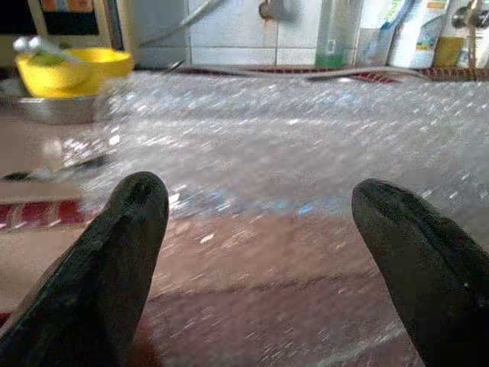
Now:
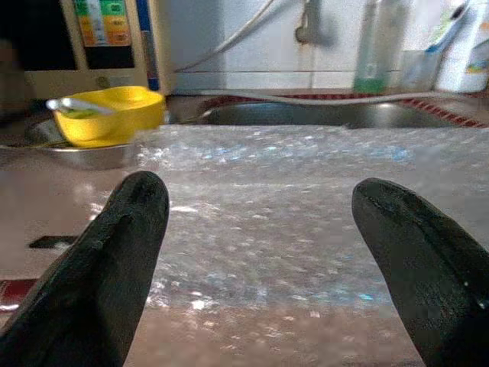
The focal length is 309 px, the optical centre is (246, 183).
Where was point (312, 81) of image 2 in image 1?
[276, 57]
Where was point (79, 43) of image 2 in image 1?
[38, 8]
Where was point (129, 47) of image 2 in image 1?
[92, 13]
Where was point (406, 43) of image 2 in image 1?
[362, 20]
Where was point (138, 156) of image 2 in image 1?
[110, 101]
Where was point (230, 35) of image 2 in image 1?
[195, 9]
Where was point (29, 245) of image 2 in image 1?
[5, 179]
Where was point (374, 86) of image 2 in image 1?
[335, 62]
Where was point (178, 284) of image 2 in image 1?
hidden
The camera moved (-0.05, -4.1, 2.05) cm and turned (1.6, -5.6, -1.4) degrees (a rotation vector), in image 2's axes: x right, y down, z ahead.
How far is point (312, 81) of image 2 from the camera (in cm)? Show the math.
Match in image 1: (276, 57)
Lens distortion: small
Without the rotation = (276, 57) rotated by (-1.6, 5.6, 1.4) degrees = (309, 66)
Shift in y = 66 - 81 = -15 px
Pixels from centre = 66 - 183 = -117 px
Depth = (focal length * move down - pixels from centre * move ahead) / shift = (309 * (-4.1) - (-117) * 2.05) / (-15) = (-1266.9 - (-239.85)) / (-15) = -1027.05 / (-15) = 68.5 cm
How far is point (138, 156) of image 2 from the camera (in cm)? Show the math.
Match in image 1: (110, 101)
Lens distortion: small
Without the rotation = (110, 101) rotated by (-1.6, 5.6, 1.4) degrees = (147, 110)
Shift in y = 110 - 156 = -46 px
Pixels from centre = 110 - 183 = -73 px
Depth = (focal length * move down - pixels from centre * move ahead) / shift = (309 * (-4.1) - (-73) * 2.05) / (-46) = (-1266.9 - (-149.65)) / (-46) = -1117.25 / (-46) = 24.3 cm
